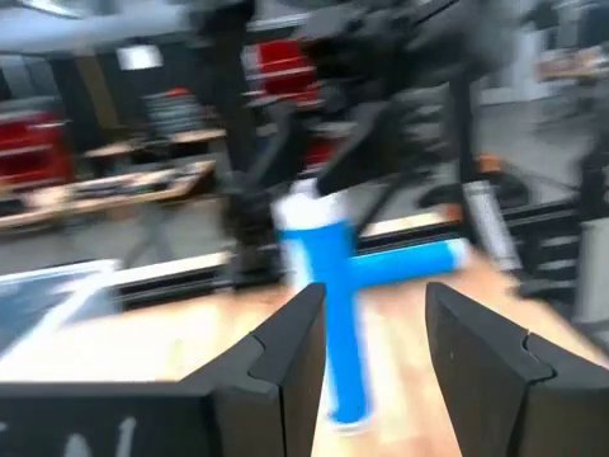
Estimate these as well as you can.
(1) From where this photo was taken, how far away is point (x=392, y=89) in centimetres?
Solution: 33.6 cm
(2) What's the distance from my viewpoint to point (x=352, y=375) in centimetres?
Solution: 34.0 cm
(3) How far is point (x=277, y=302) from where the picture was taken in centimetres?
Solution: 62.1 cm
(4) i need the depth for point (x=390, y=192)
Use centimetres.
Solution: 64.4 cm
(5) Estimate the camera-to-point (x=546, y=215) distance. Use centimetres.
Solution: 67.5 cm
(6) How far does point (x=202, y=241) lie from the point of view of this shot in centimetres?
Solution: 330.5 cm
